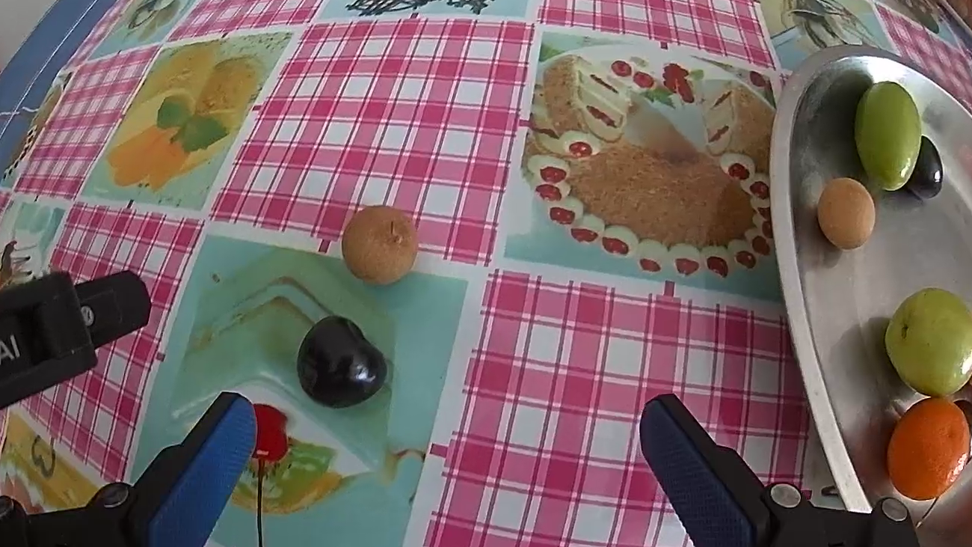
Input: How wide does the hand have to open to take the tan ball at (378, 236)?
Output: 2.4 centimeters.
